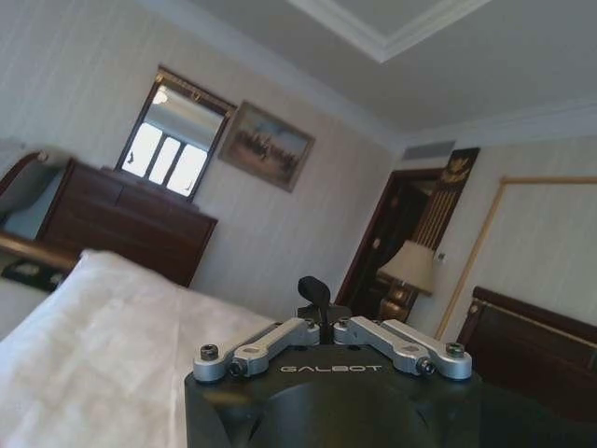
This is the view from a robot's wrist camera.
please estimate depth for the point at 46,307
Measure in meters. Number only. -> 0.943
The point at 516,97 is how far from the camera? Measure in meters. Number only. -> 2.583
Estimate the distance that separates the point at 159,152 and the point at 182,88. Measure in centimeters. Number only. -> 60.3
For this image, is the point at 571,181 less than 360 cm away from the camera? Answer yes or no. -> Yes
